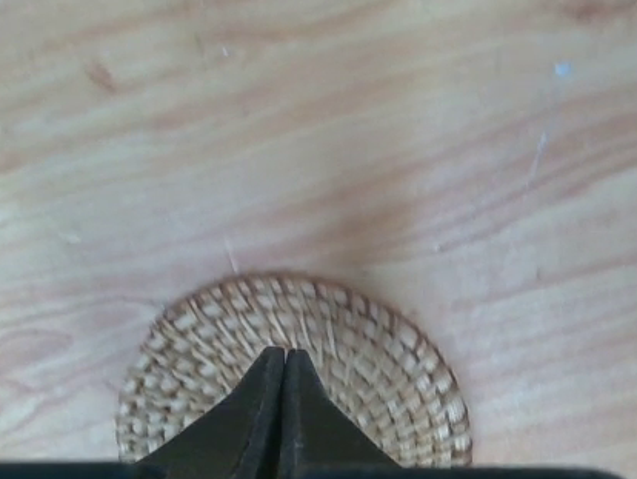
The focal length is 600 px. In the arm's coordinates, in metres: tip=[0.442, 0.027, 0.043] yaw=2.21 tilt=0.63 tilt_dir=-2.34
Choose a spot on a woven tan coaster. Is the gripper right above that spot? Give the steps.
Woven tan coaster: pixel (385, 375)
Spot straight below the gripper: (297, 336)
Offset right in the image ≈ 0.024 m
Offset up in the image ≈ -0.011 m
Image right, in the arm's axes = (cos(yaw), sin(yaw)) = (cos(2.21), sin(2.21)) = (-0.597, 0.803)
Image up, in the arm's axes = (-sin(yaw), cos(yaw)) = (-0.803, -0.597)
Move = offset right × image right + offset up × image up = 0.024 × (-0.597, 0.803) + (-0.011) × (-0.803, -0.597) = (-0.005, 0.026) m
Goal = tip + move = (0.442, 0.027) + (-0.005, 0.026) = (0.437, 0.053) m
Length of the move = √((-0.005)² + 0.026²) = 0.026 m
Lined up (within 0.02 m)? 0.026 ≥ 0.02, so no
